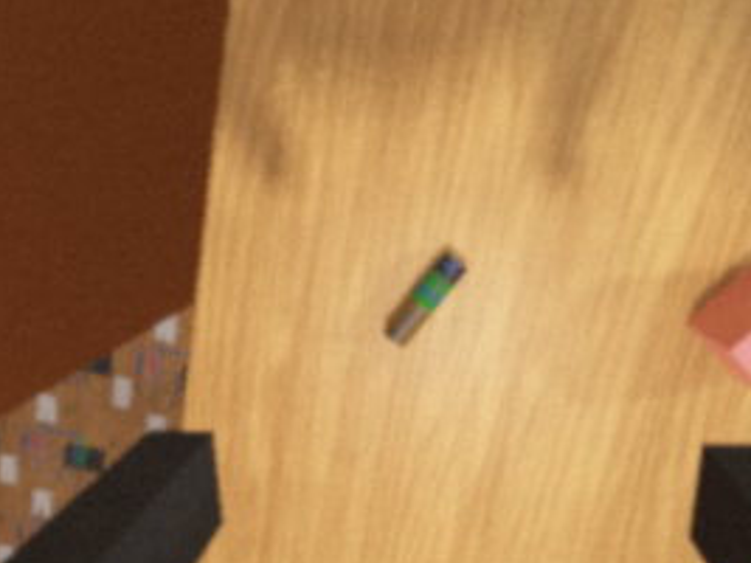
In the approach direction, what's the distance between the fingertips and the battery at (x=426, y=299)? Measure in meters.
Roughly 0.158 meters.
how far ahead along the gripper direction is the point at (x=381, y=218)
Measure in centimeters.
Roughly 17.2 centimeters.
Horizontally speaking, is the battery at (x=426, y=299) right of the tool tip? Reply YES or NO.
NO.
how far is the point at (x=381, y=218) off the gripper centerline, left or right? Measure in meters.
Left by 0.037 meters.
